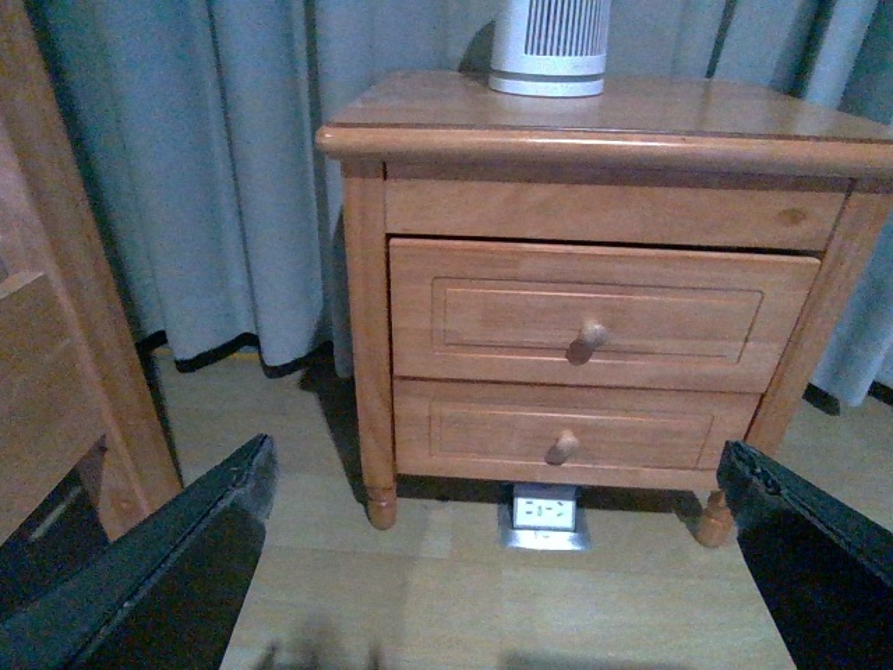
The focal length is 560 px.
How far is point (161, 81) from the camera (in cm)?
66.7
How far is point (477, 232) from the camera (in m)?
0.447
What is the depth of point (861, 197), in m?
0.407
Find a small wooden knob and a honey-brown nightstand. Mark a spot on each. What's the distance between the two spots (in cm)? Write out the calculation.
Small wooden knob: at (589, 339), depth: about 48.4 cm
Honey-brown nightstand: at (366, 279), depth: about 46.6 cm
Offset across the image: about 19.8 cm
Depth offset = 48.4 - 46.6 = 1.8 cm
Straight-line distance = sqrt(offset across the image^2 + depth offset^2) = sqrt(19.8^2 + 1.8^2) = 19.9 cm
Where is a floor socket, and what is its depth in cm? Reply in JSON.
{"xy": [544, 515], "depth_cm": 69.9}
